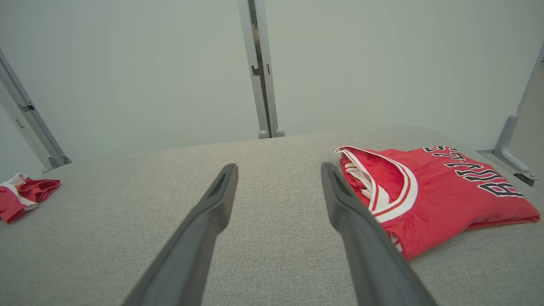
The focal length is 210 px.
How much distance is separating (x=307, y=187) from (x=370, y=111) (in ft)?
2.16

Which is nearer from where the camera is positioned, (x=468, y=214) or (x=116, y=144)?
(x=468, y=214)

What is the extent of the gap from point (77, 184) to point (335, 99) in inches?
32.81

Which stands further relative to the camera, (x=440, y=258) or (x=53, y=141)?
(x=53, y=141)

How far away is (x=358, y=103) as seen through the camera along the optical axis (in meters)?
0.84

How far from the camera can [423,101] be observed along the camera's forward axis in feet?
2.69

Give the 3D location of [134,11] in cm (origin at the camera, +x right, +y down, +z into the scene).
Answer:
(-48.1, -49.5, 71.3)

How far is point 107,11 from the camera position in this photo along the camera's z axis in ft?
2.33

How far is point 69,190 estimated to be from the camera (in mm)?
422

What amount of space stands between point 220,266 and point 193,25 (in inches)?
31.24

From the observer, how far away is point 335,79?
79.9cm

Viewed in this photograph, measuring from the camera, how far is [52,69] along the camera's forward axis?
0.80 meters

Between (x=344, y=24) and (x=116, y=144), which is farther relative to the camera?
(x=116, y=144)

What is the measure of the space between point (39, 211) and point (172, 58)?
628 mm

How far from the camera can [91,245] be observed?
286 mm

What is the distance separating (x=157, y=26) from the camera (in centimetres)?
73.4

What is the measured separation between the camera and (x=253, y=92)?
0.84m

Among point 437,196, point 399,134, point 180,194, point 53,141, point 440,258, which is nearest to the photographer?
point 440,258

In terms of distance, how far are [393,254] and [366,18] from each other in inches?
33.47

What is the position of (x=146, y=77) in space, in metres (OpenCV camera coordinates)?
(-0.494, -0.296, 0.818)

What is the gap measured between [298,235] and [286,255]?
0.096ft

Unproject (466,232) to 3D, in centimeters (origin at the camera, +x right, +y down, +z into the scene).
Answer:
(23.0, 9.6, 23.8)

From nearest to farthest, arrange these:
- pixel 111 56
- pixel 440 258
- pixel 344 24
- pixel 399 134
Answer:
pixel 440 258 → pixel 399 134 → pixel 344 24 → pixel 111 56
